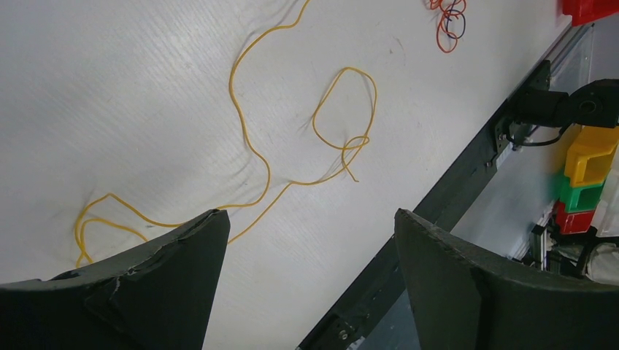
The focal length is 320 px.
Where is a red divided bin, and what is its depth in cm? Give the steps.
Pixel: (574, 222)
Edge pixels: (556, 216), (589, 225)
Apparent span = √((589 - 556)² + (225 - 216)²) = 34 px
Physical span ≈ 10.3 cm
Depth = focal length · physical span / apparent span = 320 · 10.3 / 34 = 96.9 cm
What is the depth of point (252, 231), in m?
0.322
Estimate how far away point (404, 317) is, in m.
0.581
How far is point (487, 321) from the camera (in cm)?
7.1
